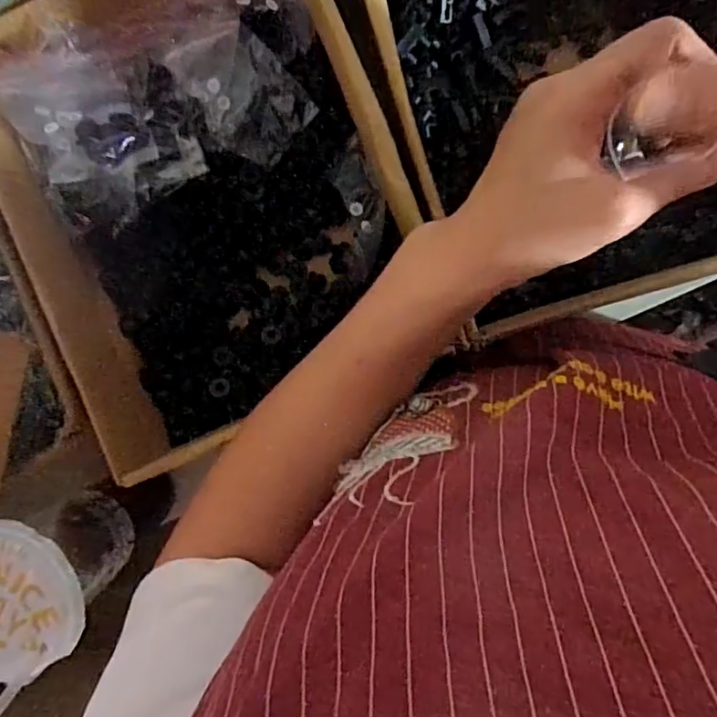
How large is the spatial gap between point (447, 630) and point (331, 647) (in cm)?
3.7

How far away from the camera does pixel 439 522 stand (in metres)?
0.200

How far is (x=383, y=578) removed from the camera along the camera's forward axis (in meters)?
0.187

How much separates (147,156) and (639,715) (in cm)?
40.8

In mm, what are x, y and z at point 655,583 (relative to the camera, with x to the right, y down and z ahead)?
(87, 66, 167)

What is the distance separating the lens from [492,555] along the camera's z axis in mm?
194

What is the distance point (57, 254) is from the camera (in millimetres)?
386

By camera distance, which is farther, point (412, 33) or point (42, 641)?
point (412, 33)

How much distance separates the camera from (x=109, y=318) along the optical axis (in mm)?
420

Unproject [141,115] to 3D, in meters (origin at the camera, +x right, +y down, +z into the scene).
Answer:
(-0.160, -0.180, 0.394)

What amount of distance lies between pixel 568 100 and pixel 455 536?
17.8 cm

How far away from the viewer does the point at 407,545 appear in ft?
0.634

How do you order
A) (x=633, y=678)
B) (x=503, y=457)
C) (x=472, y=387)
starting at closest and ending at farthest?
(x=633, y=678) → (x=503, y=457) → (x=472, y=387)

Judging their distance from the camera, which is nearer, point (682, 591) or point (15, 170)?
point (682, 591)

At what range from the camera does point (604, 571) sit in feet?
0.582

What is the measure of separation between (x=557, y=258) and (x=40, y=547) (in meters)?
0.320

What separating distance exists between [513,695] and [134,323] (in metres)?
0.375

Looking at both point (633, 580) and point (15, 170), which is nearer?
point (633, 580)

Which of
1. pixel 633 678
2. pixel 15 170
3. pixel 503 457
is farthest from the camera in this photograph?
pixel 15 170

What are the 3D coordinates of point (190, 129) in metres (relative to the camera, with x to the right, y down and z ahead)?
(-0.128, -0.174, 0.407)

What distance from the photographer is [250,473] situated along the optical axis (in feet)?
1.023

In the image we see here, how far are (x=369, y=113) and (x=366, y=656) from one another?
28.8 cm

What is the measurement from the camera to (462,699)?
15.9 cm
